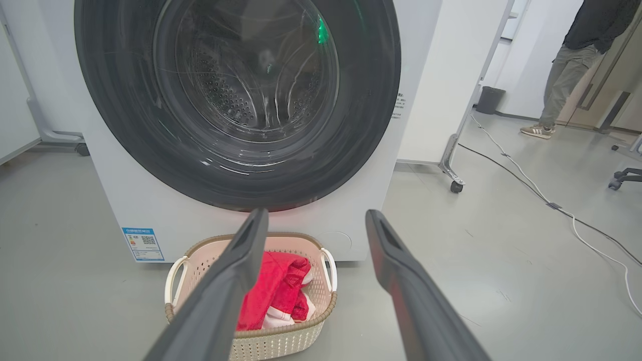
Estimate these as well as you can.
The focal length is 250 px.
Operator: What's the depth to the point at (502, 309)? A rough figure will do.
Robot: Around 0.64 metres.
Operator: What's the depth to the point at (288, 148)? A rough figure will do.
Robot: Around 0.46 metres.
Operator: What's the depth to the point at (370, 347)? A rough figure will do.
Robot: Around 0.49 metres.
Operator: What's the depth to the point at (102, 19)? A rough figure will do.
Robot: Around 0.30 metres.
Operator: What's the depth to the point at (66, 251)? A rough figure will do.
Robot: Around 0.53 metres.
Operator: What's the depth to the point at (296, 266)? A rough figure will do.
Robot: Around 0.50 metres.
